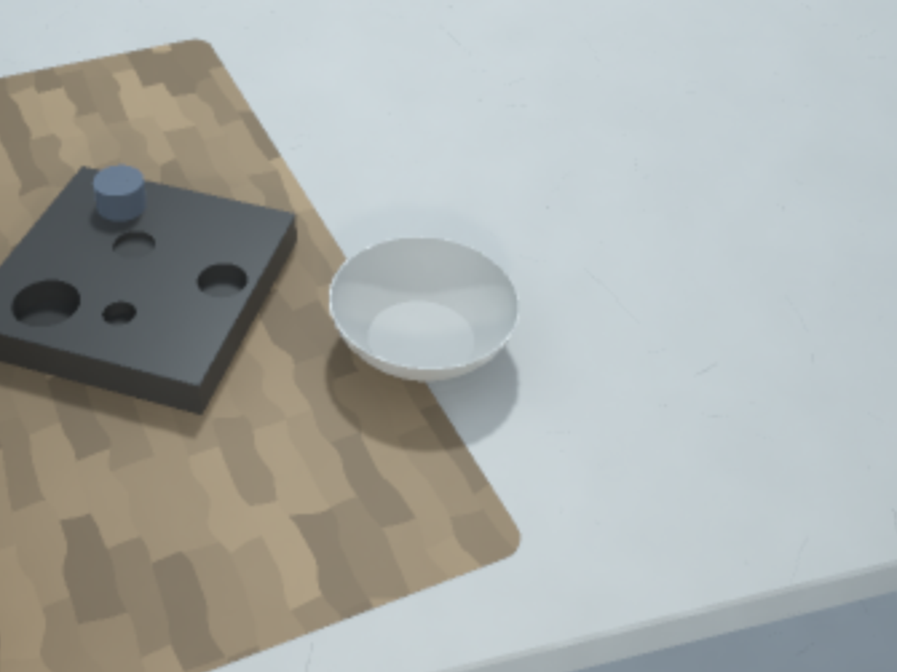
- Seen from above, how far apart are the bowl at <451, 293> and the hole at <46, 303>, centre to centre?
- 21.2 centimetres
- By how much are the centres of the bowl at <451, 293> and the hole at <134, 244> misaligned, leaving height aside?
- 17.9 centimetres
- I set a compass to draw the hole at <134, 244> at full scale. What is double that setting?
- 2.5 centimetres
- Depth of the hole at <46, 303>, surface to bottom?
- 1.6 centimetres
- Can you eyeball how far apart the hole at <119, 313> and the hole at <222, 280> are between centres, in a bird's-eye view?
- 6.2 centimetres
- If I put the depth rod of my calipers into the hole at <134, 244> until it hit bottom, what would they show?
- 0.6 centimetres
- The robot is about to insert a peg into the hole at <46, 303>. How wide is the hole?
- 3.8 centimetres
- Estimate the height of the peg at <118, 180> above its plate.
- 2.0 centimetres
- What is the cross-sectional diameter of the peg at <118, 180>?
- 3.0 centimetres
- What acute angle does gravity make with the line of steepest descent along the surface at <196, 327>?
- 90°
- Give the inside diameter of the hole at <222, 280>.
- 2.9 centimetres
